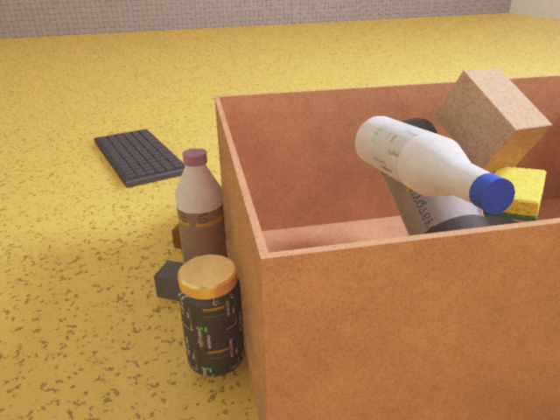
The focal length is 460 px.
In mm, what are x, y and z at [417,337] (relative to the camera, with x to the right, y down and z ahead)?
(101, 93, 340)

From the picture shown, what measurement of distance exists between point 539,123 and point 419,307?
0.334 metres

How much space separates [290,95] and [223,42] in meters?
2.041

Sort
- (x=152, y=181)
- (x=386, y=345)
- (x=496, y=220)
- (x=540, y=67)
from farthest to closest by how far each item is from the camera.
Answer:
1. (x=540, y=67)
2. (x=152, y=181)
3. (x=496, y=220)
4. (x=386, y=345)

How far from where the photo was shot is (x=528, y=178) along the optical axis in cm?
55.4

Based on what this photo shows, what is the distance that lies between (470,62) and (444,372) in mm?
1858

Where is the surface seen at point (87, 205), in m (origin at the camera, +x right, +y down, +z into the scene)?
(-0.343, -0.009, 0.829)

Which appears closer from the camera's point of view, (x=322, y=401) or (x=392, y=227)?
(x=322, y=401)

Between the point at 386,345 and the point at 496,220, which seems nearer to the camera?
the point at 386,345

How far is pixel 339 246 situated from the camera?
0.959 feet

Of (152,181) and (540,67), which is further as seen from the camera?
(540,67)

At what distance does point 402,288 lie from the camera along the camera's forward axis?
1.032 ft

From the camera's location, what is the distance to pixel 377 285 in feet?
1.015

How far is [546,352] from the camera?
37.8 centimetres

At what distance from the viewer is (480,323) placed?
346mm

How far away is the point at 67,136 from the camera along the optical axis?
3.829 feet

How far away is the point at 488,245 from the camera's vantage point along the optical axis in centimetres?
31.2

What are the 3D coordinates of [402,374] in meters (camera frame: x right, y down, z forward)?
(0.094, 0.127, 0.356)

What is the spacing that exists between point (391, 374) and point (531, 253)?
0.443 feet

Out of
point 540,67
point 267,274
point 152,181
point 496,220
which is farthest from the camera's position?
point 540,67

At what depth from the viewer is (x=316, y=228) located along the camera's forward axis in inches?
29.11

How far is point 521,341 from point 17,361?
498 mm

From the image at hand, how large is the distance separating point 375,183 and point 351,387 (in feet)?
1.421
